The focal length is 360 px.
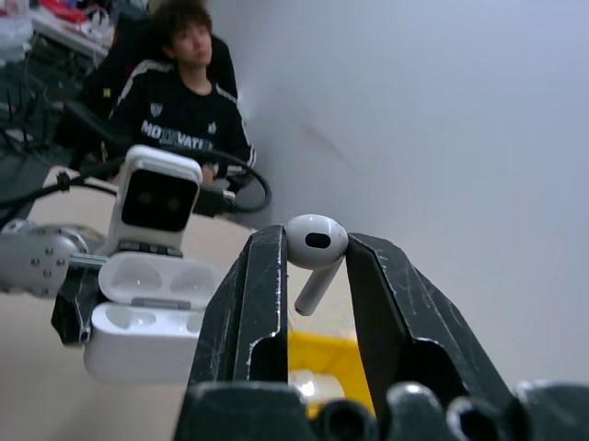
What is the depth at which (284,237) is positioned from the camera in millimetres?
94

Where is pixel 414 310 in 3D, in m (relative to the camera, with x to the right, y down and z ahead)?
(0.021, 0.016, 0.063)

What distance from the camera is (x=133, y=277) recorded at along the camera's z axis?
0.148 metres

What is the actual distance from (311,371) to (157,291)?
1.223ft

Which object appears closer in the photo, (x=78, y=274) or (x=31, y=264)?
(x=78, y=274)

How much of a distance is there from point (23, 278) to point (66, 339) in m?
0.172

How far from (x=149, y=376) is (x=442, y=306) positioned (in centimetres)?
12.4

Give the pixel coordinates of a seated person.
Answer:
(179, 102)

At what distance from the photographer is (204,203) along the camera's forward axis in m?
0.241

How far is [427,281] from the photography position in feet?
0.229

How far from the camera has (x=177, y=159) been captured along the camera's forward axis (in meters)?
0.218

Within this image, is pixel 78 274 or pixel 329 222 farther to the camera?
pixel 78 274

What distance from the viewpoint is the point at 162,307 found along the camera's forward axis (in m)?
0.147

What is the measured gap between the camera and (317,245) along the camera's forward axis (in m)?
0.099

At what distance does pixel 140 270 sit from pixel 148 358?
1.38 inches

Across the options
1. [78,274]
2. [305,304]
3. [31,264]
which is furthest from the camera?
[31,264]

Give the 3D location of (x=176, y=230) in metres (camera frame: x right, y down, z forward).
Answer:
(-0.073, 0.007, 0.233)

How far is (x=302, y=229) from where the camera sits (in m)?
0.099
